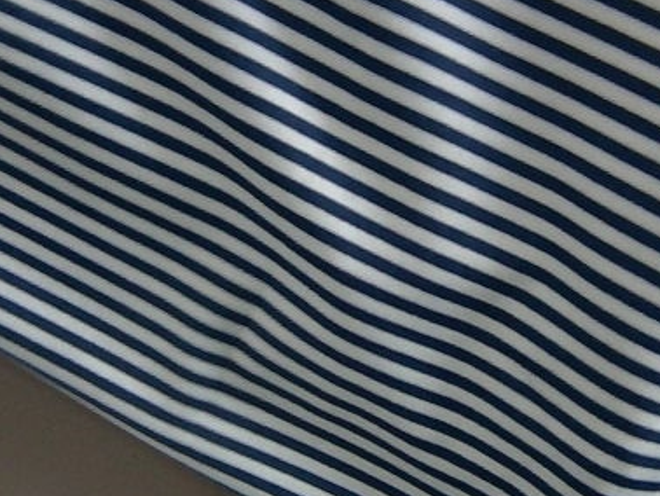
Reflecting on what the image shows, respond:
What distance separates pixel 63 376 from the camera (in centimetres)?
23.3

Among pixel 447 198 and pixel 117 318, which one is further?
pixel 117 318

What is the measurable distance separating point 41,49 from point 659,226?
0.155 meters

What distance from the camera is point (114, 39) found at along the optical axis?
0.204 metres

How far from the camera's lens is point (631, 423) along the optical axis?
7.51 inches

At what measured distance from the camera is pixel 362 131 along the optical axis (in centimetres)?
19.3

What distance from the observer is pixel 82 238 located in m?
0.222

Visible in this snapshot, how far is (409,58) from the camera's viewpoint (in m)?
0.185

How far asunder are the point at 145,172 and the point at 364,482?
0.104 m

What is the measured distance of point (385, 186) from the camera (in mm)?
196

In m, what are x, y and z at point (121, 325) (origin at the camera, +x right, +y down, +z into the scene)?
(-0.058, 0.022, 0.227)

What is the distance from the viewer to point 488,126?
0.604ft

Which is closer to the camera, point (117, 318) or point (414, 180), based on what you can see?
point (414, 180)

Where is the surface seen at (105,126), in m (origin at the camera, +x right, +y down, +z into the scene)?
(-0.057, -0.031, 0.211)

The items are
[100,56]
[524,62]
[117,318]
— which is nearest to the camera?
[524,62]

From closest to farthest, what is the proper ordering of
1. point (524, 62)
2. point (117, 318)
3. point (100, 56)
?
point (524, 62), point (100, 56), point (117, 318)

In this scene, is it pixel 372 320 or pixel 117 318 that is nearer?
pixel 372 320

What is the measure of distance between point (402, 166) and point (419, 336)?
0.045 meters

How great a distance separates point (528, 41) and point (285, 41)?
56 millimetres

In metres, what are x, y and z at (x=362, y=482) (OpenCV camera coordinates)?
(0.009, 0.066, 0.225)

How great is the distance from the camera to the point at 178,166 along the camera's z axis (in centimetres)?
21.0

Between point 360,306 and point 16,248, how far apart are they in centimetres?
9.6

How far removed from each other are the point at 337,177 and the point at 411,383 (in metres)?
0.058
